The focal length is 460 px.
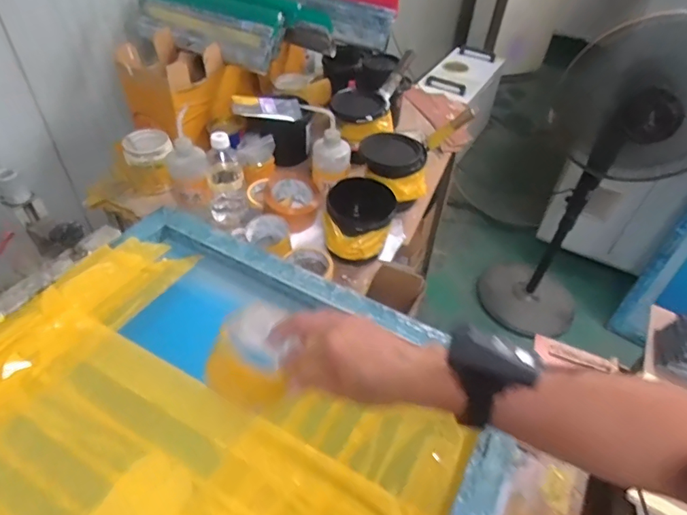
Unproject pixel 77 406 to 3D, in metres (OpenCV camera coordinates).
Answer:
(-0.351, 0.198, 0.609)

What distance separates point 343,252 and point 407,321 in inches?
6.62

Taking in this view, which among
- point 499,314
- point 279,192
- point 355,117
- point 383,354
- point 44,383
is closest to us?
point 383,354

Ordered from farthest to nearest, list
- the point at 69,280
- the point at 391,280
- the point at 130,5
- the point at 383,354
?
the point at 391,280, the point at 130,5, the point at 69,280, the point at 383,354

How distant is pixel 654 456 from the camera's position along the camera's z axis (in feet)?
1.099

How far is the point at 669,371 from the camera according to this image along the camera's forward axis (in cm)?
81.5

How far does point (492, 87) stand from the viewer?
2626 mm

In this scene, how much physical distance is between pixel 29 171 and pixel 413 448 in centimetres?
107.0

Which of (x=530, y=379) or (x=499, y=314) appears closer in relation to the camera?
(x=530, y=379)

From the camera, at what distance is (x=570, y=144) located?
1480 millimetres

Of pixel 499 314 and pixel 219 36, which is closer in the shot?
pixel 219 36

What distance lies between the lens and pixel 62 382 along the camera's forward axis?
0.633 m

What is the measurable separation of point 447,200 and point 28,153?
1.797 meters

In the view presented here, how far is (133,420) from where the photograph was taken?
60.2 cm

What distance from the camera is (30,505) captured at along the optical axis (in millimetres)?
530

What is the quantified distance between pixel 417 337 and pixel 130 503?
16.60 inches

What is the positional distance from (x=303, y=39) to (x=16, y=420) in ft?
3.061

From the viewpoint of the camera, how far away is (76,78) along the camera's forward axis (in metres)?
1.128

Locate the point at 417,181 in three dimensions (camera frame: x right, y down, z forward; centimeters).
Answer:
(14.6, -14.8, 89.9)

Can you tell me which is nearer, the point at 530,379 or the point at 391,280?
the point at 530,379

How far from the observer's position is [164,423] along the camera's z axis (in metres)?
0.601

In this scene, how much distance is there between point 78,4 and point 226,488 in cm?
110.7

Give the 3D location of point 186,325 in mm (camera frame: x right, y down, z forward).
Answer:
(-255, 111, 749)
